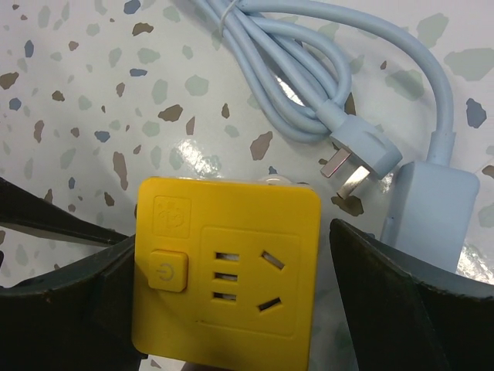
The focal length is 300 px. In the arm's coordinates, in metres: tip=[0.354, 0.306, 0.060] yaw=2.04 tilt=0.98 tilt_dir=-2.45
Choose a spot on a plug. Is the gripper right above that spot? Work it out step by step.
Plug: pixel (359, 141)
Spot straight below the gripper: (250, 226)
Gap right in the picture ≈ 0.052 m
Gap up in the picture ≈ 0.041 m
Picture right, in the arm's axes = (cos(yaw), sin(yaw)) = (cos(2.04), sin(2.04)) = (-0.452, 0.892)
Picture up, in the arm's axes = (-sin(yaw), cos(yaw)) = (-0.892, -0.452)
Move = gap right × picture right + gap up × picture up = 0.052 × (-0.452, 0.892) + 0.041 × (-0.892, -0.452) = (-0.060, 0.028) m
Target = tip + move = (0.354, 0.306) + (-0.060, 0.028) = (0.294, 0.334) m
Length of the move = √((-0.060)² + 0.028²) = 0.066 m
Lined up (within 0.02 m)? 0.066 ≥ 0.02, so no
